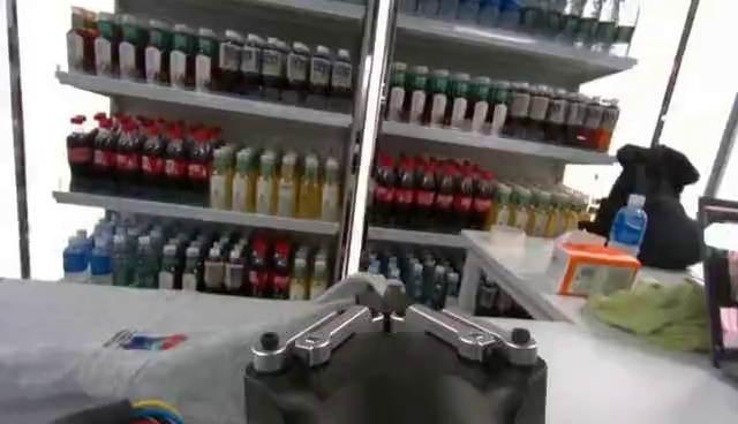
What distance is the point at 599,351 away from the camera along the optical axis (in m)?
0.54

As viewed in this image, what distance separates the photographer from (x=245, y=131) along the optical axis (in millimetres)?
1503

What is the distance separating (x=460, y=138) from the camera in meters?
1.29

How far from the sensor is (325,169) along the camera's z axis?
1.27 m

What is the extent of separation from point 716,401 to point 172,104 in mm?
1666

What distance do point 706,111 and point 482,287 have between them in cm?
168.0

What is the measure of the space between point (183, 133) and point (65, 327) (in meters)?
1.01

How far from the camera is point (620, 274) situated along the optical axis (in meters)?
0.74

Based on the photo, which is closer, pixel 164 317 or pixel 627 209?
pixel 164 317

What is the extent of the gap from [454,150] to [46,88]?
1.84 metres

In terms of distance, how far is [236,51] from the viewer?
118.4 cm

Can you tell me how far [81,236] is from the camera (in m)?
1.25

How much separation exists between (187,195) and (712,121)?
2.57m

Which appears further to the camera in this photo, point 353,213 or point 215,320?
point 353,213

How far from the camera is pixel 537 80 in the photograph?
1.60 meters

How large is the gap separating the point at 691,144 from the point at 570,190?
1.08 meters

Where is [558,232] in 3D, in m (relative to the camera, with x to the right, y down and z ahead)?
(0.681, 0.048, 1.399)

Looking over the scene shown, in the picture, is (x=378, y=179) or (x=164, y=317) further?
(x=378, y=179)

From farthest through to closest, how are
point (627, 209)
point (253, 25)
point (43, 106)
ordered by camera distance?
point (43, 106)
point (253, 25)
point (627, 209)

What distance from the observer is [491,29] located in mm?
1280

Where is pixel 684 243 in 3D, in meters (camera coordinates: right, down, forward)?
(0.863, 0.069, 1.048)

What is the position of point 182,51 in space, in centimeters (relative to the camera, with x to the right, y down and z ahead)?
(-59.0, -51.9, 117.1)

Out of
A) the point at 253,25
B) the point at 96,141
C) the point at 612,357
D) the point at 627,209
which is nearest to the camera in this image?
the point at 612,357
